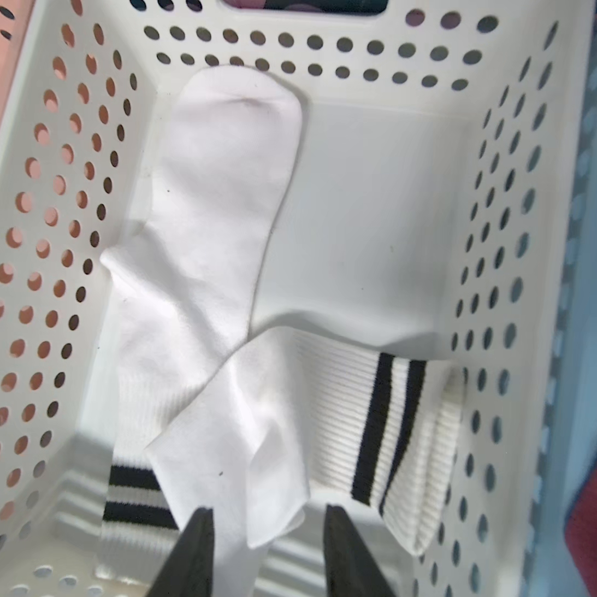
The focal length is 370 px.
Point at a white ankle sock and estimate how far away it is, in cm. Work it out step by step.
Pixel: (184, 269)
Opposite edges: (119, 304), (246, 338)
Apparent size = sqrt((246 - 119)**2 + (338 - 304)**2) = 131 px
Actual size ~ 7.9 cm
Distance = focal length * actual size / apparent size = 370 * 7.9 / 131 = 22.3 cm
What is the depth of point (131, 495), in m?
0.20
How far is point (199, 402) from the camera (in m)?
0.19
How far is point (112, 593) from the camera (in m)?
0.19
